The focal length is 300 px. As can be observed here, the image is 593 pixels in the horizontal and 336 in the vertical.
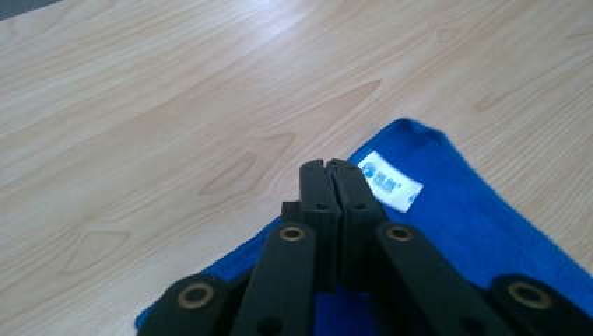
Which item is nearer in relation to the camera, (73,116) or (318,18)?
(73,116)

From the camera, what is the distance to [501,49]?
0.219 meters

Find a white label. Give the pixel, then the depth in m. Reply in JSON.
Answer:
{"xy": [393, 182], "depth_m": 0.162}

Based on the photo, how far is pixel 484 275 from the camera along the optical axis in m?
0.133

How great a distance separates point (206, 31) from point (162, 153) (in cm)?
9.8

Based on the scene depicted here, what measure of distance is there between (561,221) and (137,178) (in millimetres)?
227

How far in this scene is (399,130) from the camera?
169 mm

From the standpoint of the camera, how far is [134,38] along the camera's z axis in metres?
0.204

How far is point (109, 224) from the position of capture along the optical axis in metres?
0.148

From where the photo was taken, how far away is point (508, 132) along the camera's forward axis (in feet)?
0.610

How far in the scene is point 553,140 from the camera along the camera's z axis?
0.185 metres

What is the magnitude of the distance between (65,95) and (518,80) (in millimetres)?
293

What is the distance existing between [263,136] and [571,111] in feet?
0.656

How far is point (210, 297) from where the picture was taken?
58mm

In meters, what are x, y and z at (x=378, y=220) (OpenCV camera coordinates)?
(0.022, 0.014, 0.081)

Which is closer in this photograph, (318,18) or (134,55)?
(134,55)

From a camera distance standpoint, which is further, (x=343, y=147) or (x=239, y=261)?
(x=343, y=147)

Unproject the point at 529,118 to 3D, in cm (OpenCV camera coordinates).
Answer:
(14.8, -3.2, 19.2)
